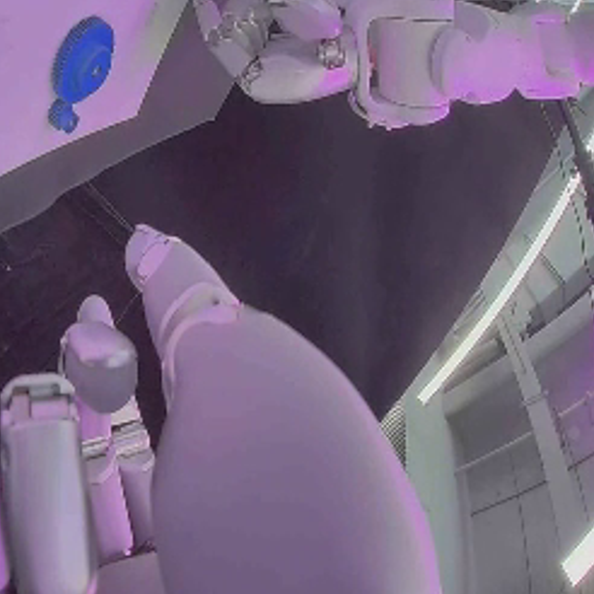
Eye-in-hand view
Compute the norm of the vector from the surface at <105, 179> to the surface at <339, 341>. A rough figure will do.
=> 35 inches
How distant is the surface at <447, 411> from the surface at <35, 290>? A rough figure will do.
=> 115 inches
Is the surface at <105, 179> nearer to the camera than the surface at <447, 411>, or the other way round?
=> The surface at <105, 179>
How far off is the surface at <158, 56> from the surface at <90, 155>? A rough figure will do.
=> 5 inches
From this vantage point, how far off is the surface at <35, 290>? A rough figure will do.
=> 24 inches
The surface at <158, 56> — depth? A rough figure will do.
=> 13 inches
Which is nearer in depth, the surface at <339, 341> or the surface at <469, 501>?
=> The surface at <339, 341>
